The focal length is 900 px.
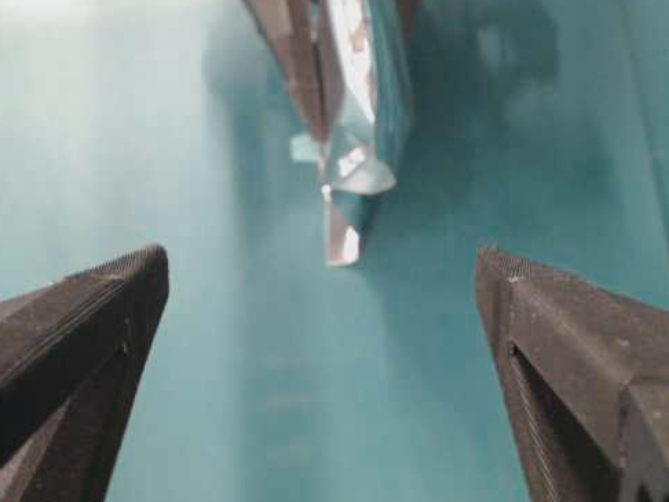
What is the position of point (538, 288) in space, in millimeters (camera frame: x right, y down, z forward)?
(28, 5, 123)

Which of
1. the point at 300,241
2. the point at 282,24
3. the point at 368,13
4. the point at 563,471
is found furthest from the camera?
the point at 300,241

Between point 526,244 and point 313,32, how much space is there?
12.5 cm

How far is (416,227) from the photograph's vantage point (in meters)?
0.380

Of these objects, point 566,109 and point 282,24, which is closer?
point 282,24

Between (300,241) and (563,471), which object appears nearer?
(563,471)

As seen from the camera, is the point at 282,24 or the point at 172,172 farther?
the point at 172,172

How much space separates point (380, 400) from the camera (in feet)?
1.180

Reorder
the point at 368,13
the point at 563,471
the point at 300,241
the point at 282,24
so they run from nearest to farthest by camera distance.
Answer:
the point at 563,471
the point at 368,13
the point at 282,24
the point at 300,241

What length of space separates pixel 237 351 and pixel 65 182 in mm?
107

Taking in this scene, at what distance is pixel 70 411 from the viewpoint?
128 mm

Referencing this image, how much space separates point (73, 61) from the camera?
1.328 ft

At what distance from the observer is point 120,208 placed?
385mm

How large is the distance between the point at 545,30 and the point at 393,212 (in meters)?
0.112

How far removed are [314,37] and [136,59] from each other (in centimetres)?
10.4

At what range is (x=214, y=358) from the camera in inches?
14.40

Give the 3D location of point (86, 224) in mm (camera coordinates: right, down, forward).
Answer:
(-107, -11, 383)

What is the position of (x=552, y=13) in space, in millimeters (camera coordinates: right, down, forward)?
(99, -109, 407)

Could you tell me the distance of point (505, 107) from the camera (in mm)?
395

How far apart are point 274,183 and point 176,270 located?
0.056 metres

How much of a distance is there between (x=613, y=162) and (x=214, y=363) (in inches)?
7.49

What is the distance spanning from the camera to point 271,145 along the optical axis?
39.1 cm

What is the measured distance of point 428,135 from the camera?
391 mm
